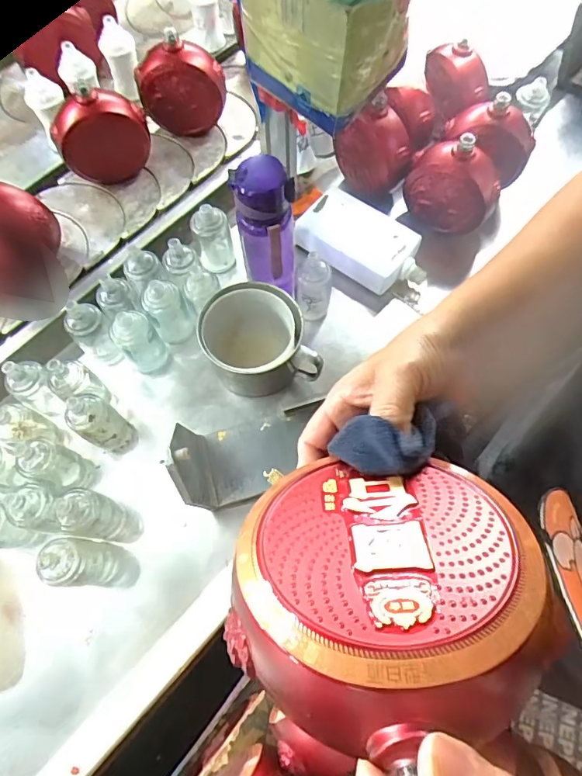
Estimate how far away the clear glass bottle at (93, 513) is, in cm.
59.0
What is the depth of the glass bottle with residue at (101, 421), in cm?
62.5
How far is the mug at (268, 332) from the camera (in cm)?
66.6
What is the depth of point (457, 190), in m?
0.65
